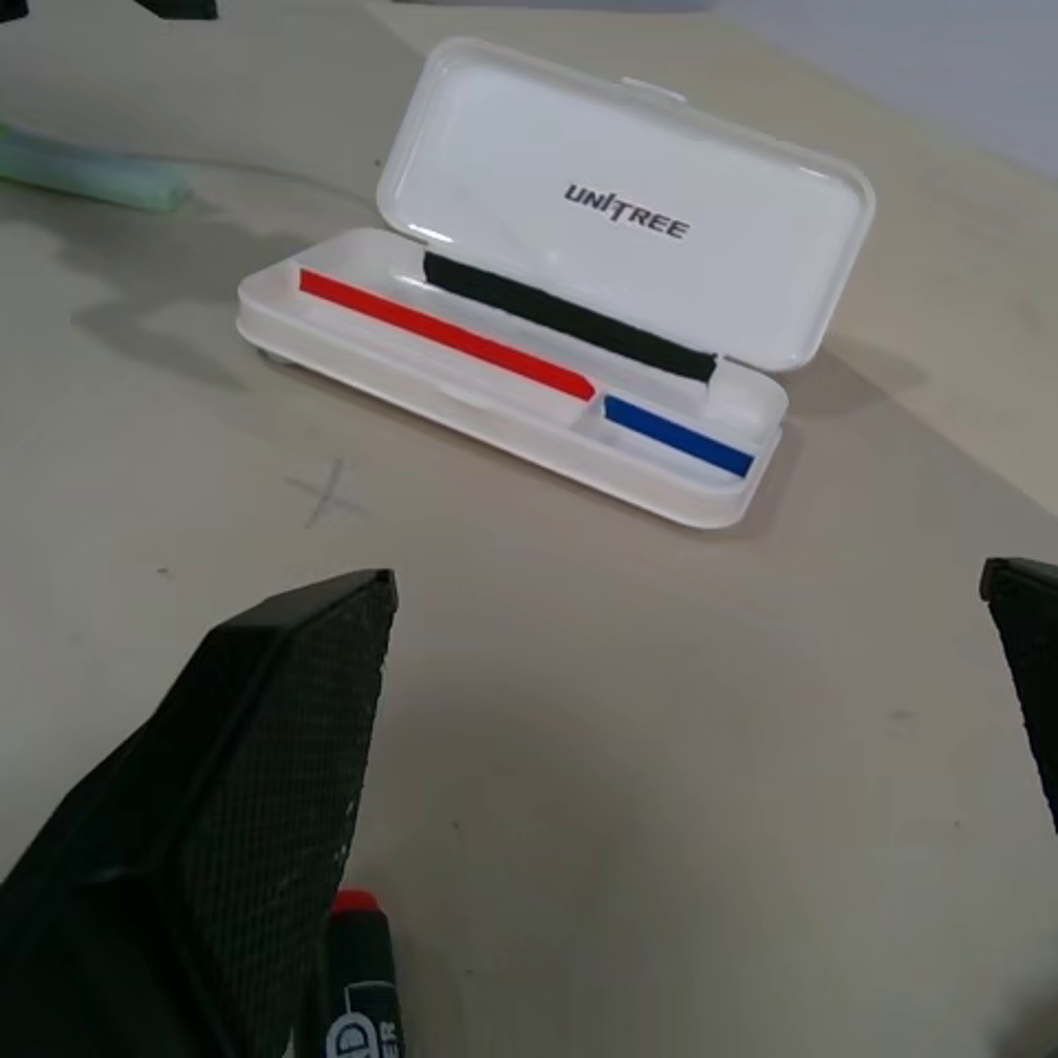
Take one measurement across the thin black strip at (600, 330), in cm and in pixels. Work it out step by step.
True size ≈ 12.0 cm
Opposite edges: (424, 264), (713, 372)
Size in pixels = sqrt((713 - 424)^2 + (372 - 264)^2) = 309 px
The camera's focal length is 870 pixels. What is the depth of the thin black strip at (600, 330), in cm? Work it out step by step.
Depth = focal length * true size / size in pixels = 870 * 12.0 / 309 = 33.8 cm
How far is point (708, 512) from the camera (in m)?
0.275
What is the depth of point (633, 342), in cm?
32.4
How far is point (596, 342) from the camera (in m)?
0.325
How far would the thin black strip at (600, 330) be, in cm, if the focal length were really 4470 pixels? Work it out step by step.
Depth = focal length * true size / size in pixels = 4470 * 12.0 / 309 = 173.6 cm
